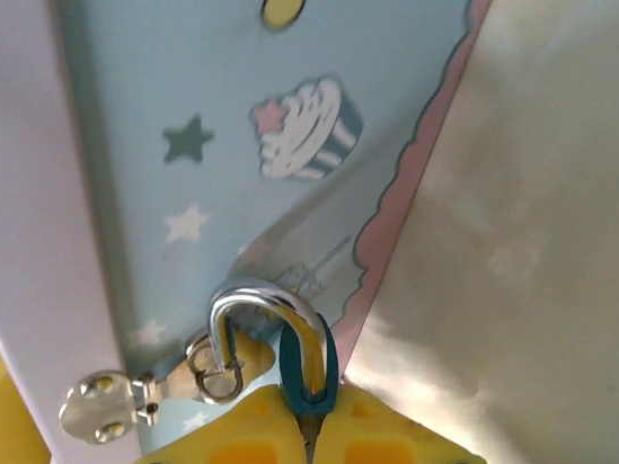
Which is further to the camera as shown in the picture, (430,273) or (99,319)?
(430,273)

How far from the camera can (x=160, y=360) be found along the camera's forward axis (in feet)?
0.28

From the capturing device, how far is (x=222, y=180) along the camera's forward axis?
0.214ft

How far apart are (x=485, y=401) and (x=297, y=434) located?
1.55 inches

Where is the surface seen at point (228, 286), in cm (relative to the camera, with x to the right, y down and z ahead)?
(-1.4, 1.0, 7.9)

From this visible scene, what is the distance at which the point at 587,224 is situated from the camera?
62 millimetres

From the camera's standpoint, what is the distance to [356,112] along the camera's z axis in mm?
69

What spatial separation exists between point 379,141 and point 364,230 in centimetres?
2.2

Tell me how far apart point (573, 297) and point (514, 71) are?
35 mm

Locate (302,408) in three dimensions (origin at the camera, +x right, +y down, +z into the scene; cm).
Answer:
(-0.1, 3.2, 7.9)

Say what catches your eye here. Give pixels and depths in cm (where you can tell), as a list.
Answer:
- padlock (309, 395): 8.3 cm
- metal hasp (102, 407): 8.0 cm
- small ring (220, 381)
- tin (399, 41): 6.4 cm
- silvery shackle (266, 305): 7.8 cm

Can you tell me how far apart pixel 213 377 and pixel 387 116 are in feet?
0.20

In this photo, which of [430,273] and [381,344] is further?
[381,344]

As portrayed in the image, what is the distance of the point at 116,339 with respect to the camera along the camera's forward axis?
0.07 meters

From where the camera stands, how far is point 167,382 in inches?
3.38

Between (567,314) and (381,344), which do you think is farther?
(381,344)

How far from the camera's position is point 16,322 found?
0.201ft

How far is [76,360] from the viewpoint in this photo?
71 mm
